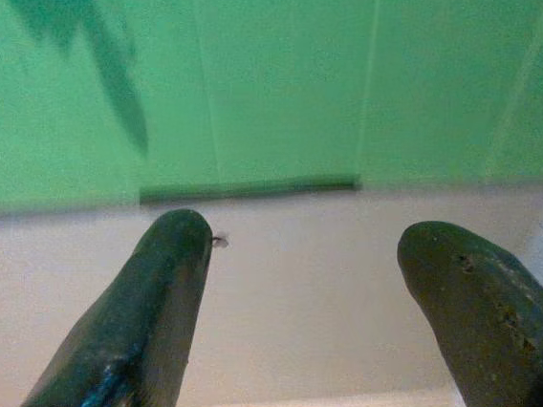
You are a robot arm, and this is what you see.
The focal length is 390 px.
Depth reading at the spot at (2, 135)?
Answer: 12.3 inches
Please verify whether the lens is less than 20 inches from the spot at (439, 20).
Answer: yes
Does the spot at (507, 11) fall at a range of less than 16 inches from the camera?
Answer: yes
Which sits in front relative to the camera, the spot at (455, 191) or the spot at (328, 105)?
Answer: the spot at (328, 105)
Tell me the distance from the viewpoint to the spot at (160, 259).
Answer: 2.8 inches
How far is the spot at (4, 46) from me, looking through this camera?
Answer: 10.6 inches
